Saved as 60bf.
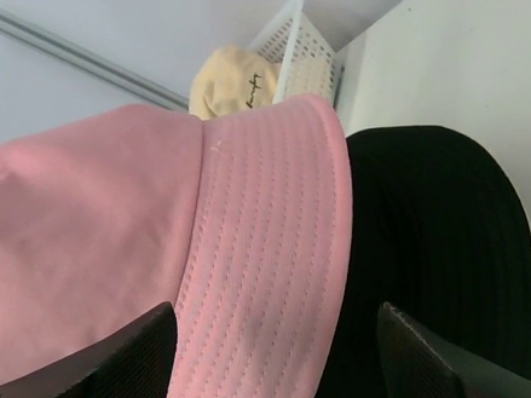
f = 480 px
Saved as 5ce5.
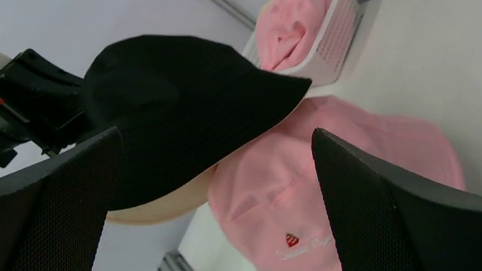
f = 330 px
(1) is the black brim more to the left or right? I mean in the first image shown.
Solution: Right
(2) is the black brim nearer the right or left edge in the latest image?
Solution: Left
